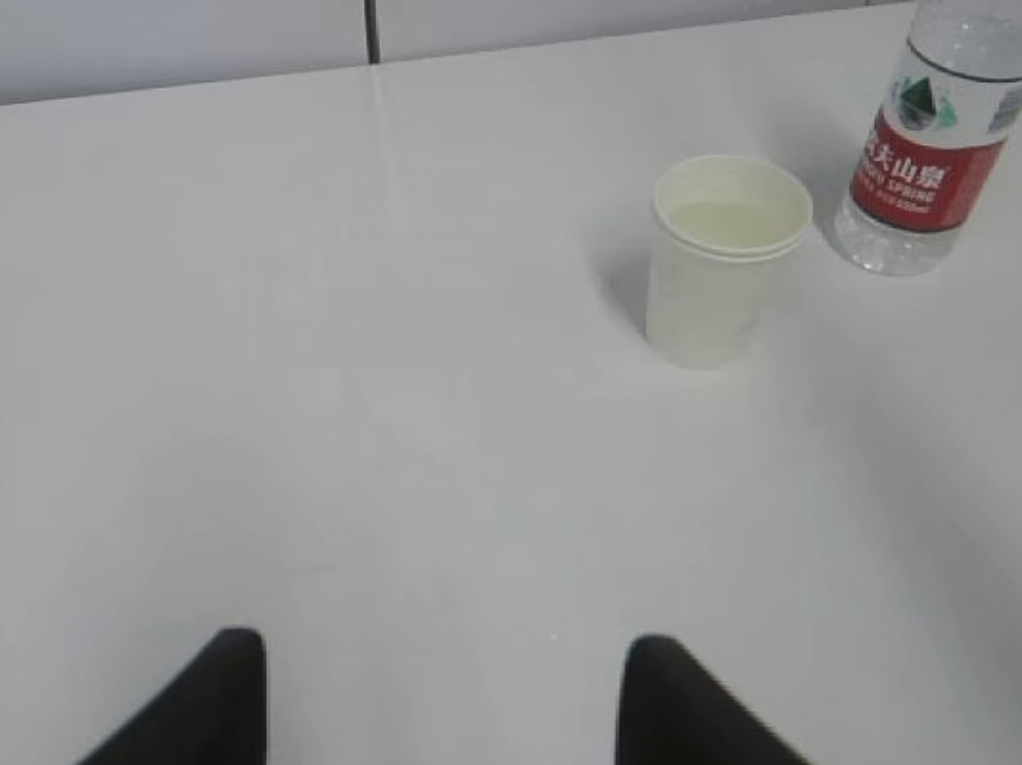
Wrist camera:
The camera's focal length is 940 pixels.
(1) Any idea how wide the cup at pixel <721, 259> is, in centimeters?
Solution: 5.8
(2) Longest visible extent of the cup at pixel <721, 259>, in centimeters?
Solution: 9.9
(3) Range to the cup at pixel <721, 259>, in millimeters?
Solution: 405
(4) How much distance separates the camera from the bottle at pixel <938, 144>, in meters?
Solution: 0.456
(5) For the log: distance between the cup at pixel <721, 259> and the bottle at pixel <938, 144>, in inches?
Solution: 5.7
